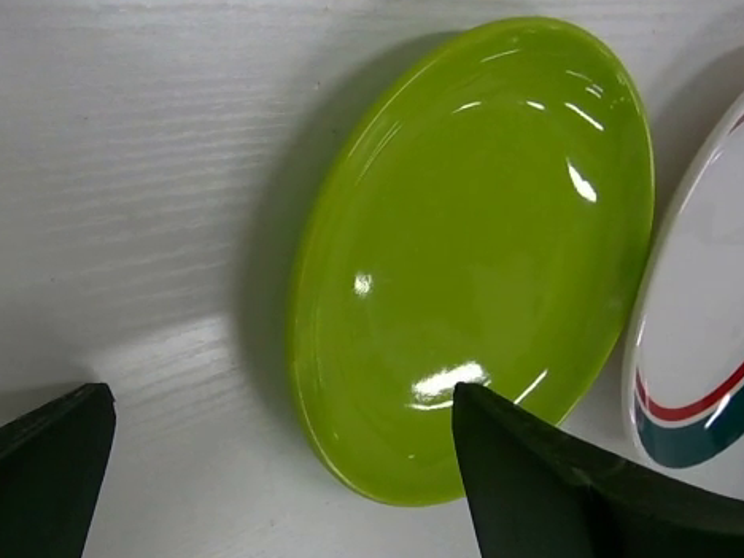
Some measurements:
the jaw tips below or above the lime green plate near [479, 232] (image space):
Below.
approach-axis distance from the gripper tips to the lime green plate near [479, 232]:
63 mm.
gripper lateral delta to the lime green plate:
61 mm to the right.
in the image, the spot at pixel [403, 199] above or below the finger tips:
Above.
